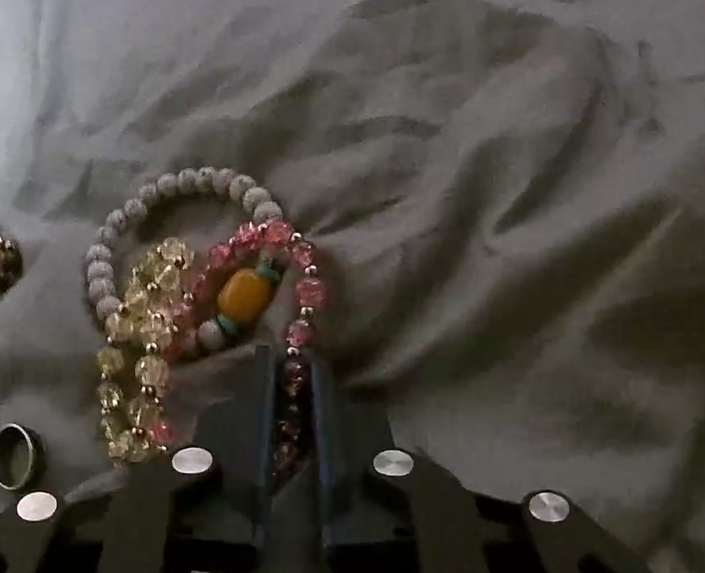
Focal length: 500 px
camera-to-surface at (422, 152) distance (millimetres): 138
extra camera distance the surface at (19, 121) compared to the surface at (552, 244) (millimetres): 98
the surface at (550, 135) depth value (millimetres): 120
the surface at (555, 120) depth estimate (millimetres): 121
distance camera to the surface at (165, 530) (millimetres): 62
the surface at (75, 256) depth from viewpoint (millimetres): 152
